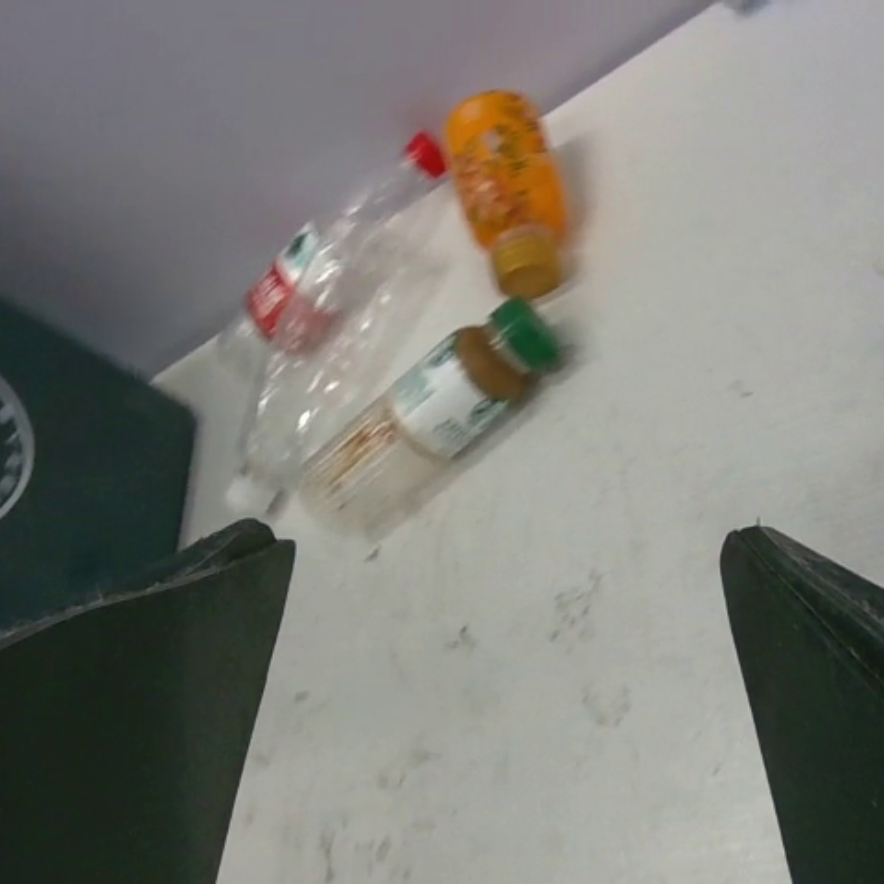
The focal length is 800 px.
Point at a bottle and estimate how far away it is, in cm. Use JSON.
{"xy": [494, 139], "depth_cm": 45.8}
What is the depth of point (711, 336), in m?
0.390
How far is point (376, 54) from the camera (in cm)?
50.7
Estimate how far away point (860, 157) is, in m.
0.378
